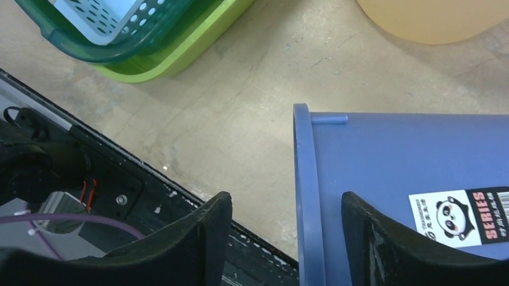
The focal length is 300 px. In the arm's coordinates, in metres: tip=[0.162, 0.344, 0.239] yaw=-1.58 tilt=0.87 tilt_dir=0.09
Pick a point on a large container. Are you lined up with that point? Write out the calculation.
Large container: at (420, 162)
Going straight down, the gripper lands at: (309, 172)
Gap right in the image ≈ 0.072 m
Gap up in the image ≈ 0.018 m
Image right, in the arm's axes = (cos(yaw), sin(yaw)) = (cos(-1.58), sin(-1.58)) = (-0.009, -1.000)
Image up, in the arm's axes = (-sin(yaw), cos(yaw)) = (1.000, -0.009)
Move = gap right * image right + gap up * image up = 0.072 * (-0.009, -1.000) + 0.018 * (1.000, -0.009) = (0.017, -0.072) m
Goal = tip + move = (0.162, 0.344) + (0.017, -0.072) = (0.179, 0.272) m
Length of the move = sqrt(0.017^2 + (-0.072)^2) = 0.074 m
Lined up (within 0.02 m)? 0.074 >= 0.02, so no
